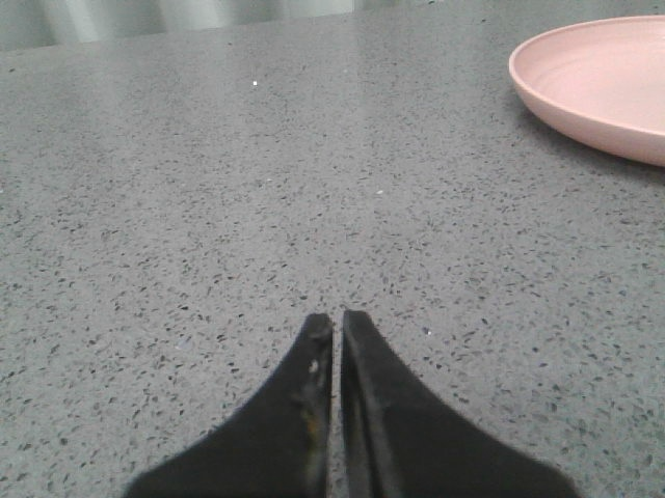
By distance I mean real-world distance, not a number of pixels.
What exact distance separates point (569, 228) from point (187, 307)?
0.16 metres

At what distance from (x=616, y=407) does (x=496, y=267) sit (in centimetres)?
6.7

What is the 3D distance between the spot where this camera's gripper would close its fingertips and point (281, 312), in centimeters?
7.7

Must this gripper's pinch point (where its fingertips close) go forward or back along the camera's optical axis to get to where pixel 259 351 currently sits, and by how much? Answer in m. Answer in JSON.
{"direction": "forward", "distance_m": 0.060}

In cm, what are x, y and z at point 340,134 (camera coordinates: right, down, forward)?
(0.4, -5.9, 31.9)

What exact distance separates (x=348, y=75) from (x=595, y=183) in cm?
22.8

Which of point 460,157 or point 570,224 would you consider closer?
point 570,224

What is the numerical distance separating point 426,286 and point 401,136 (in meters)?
0.14

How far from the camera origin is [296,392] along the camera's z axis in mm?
78

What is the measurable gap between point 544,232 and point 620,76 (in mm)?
182

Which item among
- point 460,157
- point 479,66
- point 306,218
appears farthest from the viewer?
point 479,66

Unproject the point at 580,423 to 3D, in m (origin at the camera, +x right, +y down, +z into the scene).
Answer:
(0.068, 0.054, 0.143)

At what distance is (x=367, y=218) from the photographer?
0.779ft

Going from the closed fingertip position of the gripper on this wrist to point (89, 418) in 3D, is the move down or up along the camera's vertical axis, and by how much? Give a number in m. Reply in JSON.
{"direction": "down", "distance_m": 0.026}

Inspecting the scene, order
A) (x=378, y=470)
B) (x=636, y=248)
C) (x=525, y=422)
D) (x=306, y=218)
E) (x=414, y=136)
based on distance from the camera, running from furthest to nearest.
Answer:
(x=414, y=136) → (x=306, y=218) → (x=636, y=248) → (x=525, y=422) → (x=378, y=470)

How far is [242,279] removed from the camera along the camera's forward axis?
0.21 meters

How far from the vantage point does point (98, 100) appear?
1.383 feet

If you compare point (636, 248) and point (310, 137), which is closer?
point (636, 248)

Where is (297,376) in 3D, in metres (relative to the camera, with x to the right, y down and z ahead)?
(-0.006, 0.024, 0.083)

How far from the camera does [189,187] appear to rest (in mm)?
280

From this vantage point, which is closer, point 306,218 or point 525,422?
point 525,422

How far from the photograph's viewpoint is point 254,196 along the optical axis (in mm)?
265

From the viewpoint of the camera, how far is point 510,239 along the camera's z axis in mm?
213

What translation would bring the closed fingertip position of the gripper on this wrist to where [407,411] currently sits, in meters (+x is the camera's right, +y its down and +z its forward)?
(0.011, -0.007, -0.045)

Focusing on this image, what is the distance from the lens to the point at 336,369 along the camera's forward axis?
0.16 m

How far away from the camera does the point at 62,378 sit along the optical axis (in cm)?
17.5

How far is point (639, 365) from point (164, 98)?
370 mm
